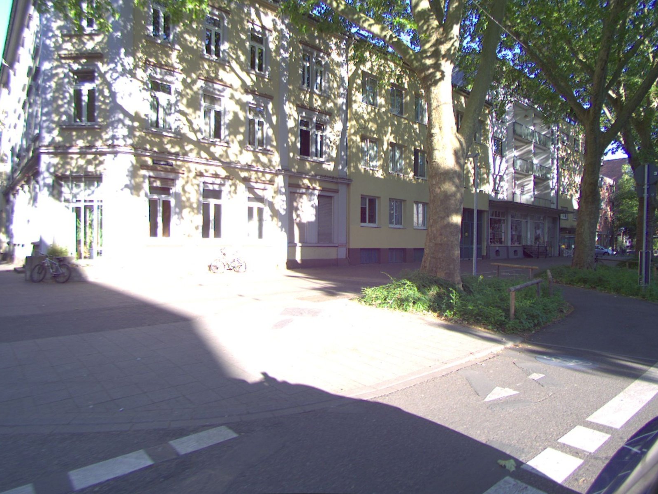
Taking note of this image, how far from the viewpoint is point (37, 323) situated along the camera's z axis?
702 cm

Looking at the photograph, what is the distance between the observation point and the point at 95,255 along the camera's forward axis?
1498 centimetres

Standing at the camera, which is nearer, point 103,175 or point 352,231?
point 103,175

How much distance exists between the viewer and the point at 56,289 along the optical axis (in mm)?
11725

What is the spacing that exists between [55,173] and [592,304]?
17.7 m

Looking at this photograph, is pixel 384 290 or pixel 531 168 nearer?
pixel 384 290

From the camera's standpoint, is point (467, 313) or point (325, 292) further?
point (325, 292)

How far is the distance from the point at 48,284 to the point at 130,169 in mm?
4874

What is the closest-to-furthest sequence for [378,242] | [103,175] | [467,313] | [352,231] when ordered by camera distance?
[467,313], [103,175], [352,231], [378,242]

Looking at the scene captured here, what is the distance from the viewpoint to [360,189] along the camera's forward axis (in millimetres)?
23722

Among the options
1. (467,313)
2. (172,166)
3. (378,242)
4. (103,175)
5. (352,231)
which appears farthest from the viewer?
(378,242)

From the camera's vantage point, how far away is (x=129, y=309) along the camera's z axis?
28.0 feet

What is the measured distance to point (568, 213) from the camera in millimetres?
48077

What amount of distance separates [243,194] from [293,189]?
298cm

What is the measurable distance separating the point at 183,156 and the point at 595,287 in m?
15.5

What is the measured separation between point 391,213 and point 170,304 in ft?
62.1

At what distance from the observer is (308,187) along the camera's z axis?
69.5ft

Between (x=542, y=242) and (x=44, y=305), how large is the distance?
141 feet

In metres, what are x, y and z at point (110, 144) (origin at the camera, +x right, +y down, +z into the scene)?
(-8.04, -3.62, 14.60)

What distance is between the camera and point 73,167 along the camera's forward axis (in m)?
15.0

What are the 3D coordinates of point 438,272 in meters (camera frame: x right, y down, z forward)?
(2.76, 0.63, 10.54)

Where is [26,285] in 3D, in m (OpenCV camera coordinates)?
(-9.69, 1.19, 12.64)

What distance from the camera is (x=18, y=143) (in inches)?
887
